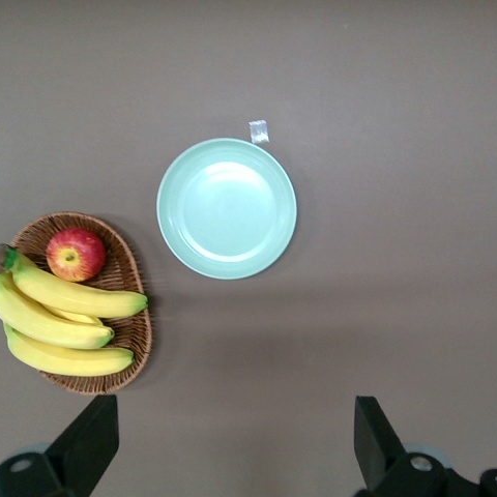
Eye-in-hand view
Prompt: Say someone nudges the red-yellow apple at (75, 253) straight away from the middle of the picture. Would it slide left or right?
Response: Left

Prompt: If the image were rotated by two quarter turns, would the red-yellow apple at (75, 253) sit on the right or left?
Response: Right

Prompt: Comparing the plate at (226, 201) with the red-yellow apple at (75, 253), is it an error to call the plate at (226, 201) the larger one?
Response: No

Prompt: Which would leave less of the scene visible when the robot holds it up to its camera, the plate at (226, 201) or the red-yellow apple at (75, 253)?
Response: The plate

